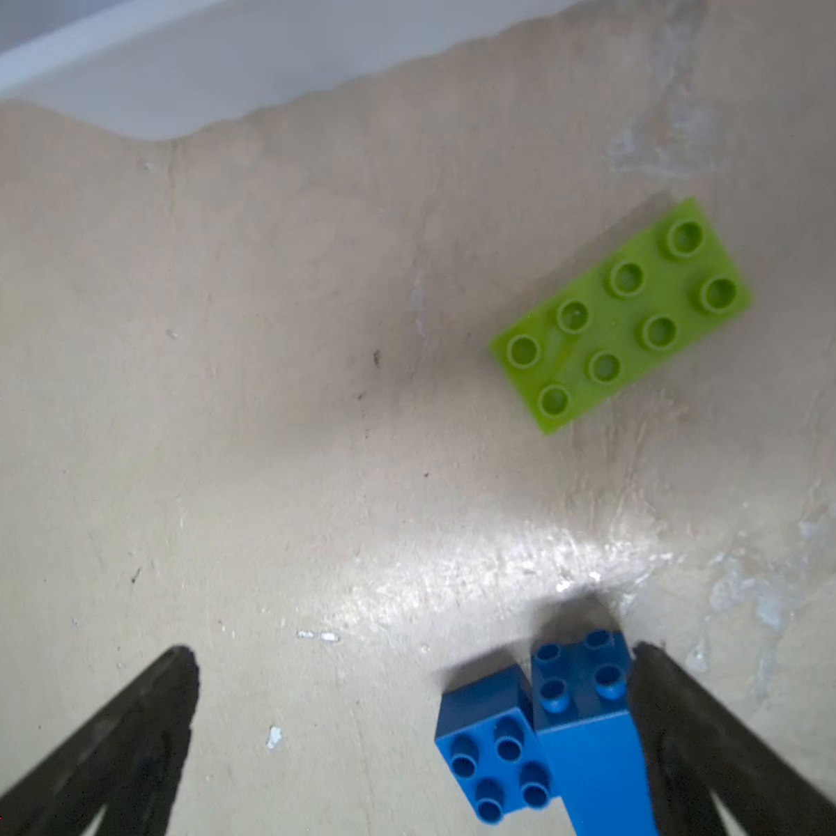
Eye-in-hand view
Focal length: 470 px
Q: Does the left side of the frame lie nearer to the white container at x=228, y=67 than the right side does?
A: yes
Q: Suppose the picture is rotated 270 degrees counterclockwise. Is the lime green rectangular plastic brick at x=665, y=291 then in the top or bottom half?
A: bottom
